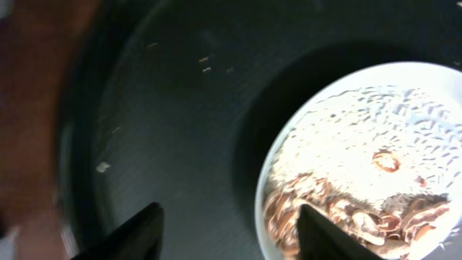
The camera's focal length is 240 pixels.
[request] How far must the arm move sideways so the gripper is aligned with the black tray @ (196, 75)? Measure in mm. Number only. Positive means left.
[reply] +22
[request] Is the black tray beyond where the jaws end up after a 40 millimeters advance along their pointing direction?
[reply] Yes
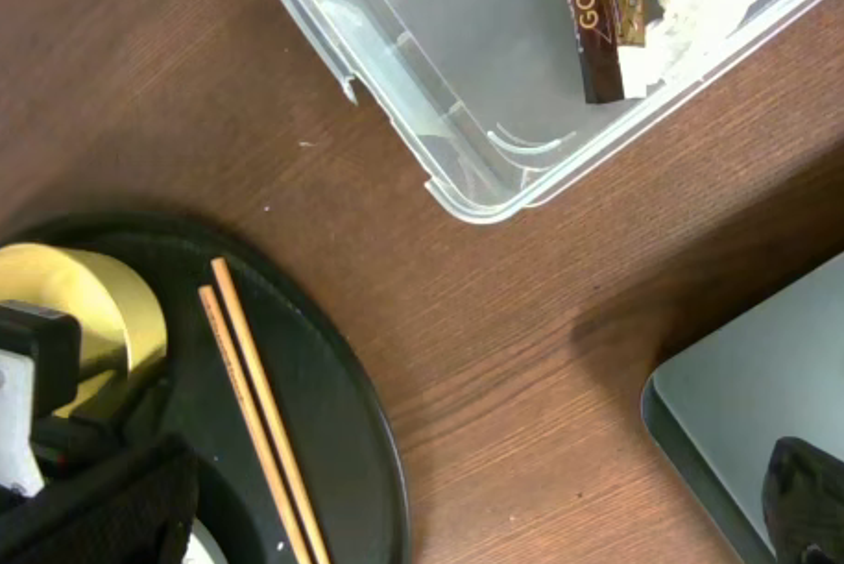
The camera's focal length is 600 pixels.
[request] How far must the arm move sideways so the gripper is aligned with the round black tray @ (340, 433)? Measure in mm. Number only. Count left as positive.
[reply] +82
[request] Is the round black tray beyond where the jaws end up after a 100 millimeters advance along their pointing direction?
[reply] Yes
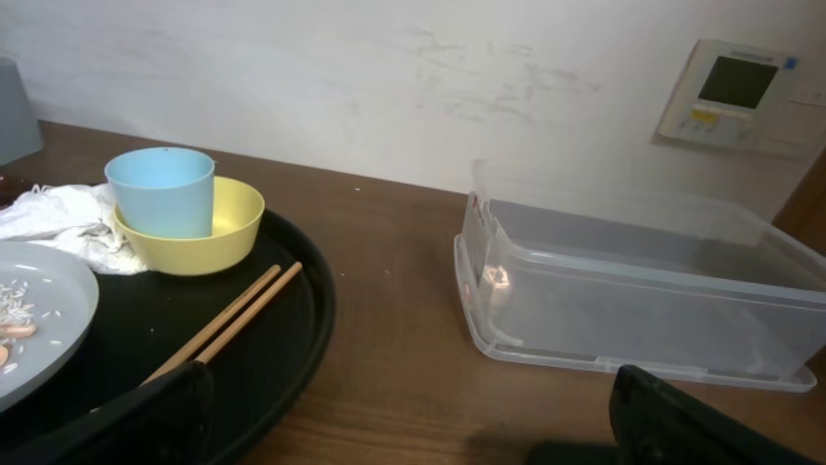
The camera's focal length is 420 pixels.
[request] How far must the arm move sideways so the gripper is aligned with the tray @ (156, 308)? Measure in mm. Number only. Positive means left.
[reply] +197
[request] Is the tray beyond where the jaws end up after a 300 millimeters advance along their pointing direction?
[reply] No
